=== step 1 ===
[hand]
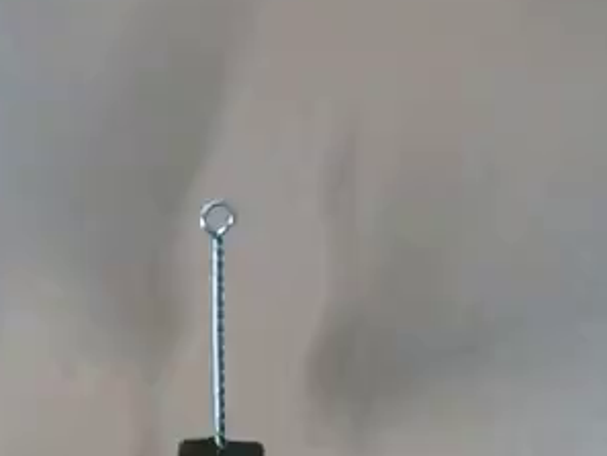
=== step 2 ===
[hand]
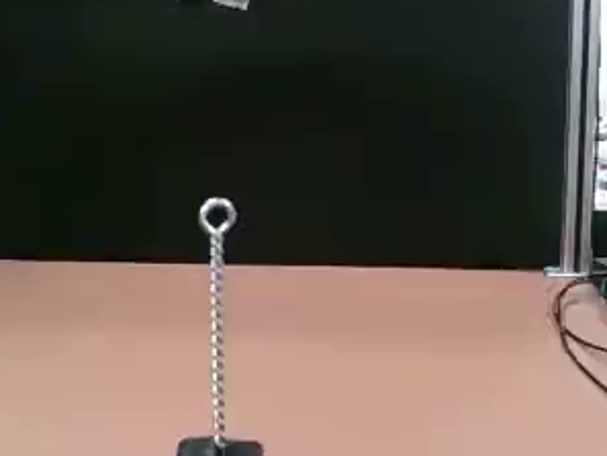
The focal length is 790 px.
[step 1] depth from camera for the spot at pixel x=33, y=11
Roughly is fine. 17cm.
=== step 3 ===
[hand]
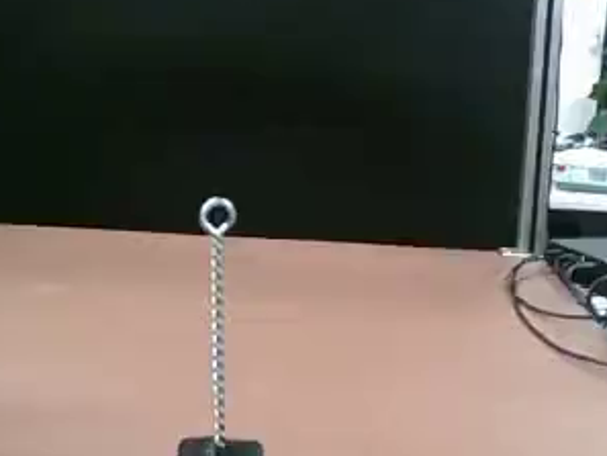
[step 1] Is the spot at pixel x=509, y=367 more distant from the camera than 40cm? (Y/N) N.
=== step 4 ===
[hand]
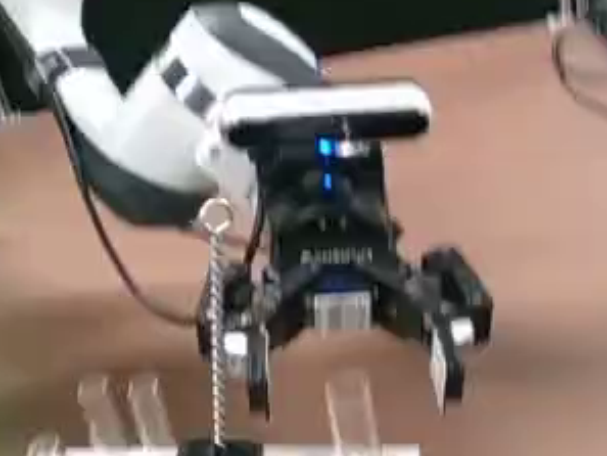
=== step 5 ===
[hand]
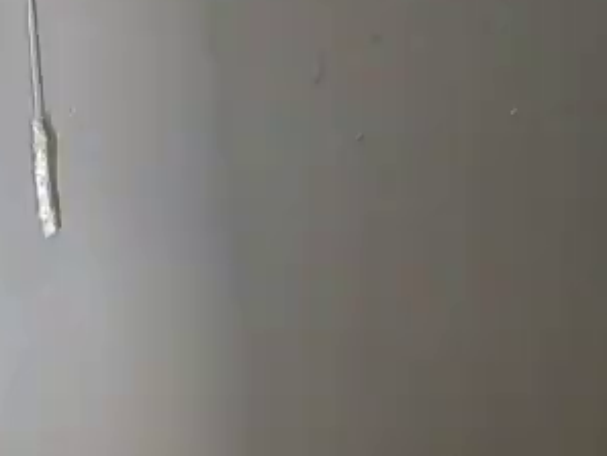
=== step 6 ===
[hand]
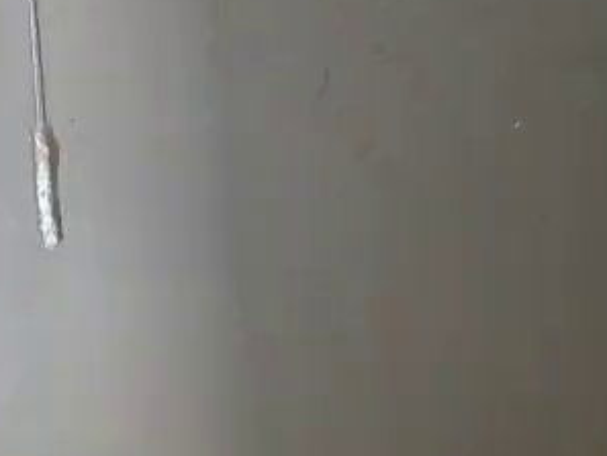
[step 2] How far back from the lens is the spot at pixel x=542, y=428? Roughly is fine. 83cm.
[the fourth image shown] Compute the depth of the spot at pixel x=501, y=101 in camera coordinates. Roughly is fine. 113cm.
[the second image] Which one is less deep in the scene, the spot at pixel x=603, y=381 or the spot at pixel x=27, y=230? The spot at pixel x=603, y=381.
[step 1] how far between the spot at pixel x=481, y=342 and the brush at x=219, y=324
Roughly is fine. 6cm.
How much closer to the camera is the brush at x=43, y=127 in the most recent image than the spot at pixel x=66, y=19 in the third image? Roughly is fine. 79cm.
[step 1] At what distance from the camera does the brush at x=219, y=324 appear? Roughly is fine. 18cm.
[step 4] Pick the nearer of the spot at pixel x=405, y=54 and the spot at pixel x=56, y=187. The spot at pixel x=56, y=187.
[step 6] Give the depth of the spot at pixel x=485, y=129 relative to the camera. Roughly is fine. 58cm.
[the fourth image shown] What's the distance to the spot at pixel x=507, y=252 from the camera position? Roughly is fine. 75cm.
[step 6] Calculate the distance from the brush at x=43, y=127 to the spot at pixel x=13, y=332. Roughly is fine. 17cm.
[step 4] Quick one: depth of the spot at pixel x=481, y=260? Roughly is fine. 75cm.
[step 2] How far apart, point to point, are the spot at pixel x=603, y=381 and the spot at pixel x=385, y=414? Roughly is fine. 28cm.
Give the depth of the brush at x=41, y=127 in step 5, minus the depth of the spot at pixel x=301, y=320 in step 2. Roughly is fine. -56cm.
